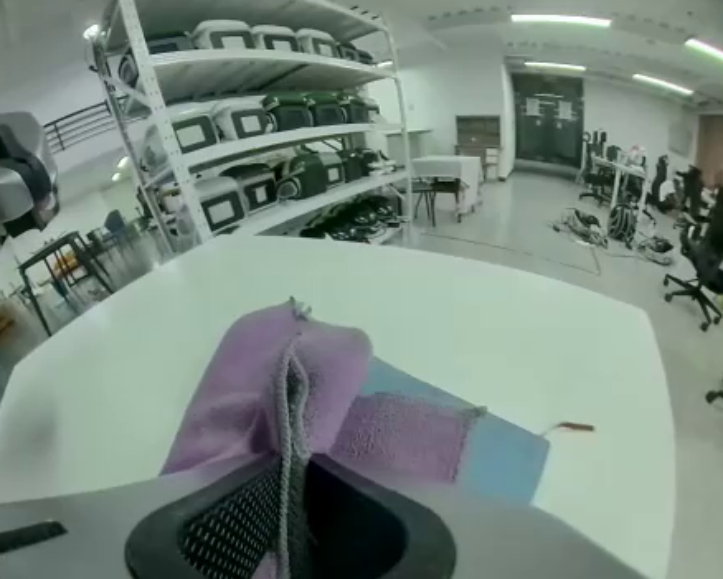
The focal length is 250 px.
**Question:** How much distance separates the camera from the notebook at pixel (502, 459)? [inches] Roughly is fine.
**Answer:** Roughly 4 in

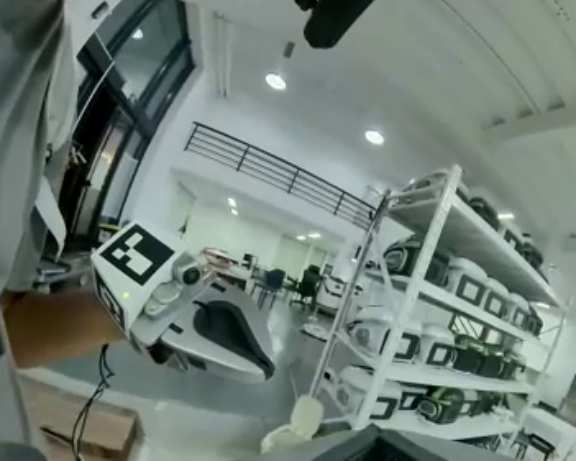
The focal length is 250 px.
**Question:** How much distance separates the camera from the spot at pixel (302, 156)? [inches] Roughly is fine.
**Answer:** Roughly 293 in

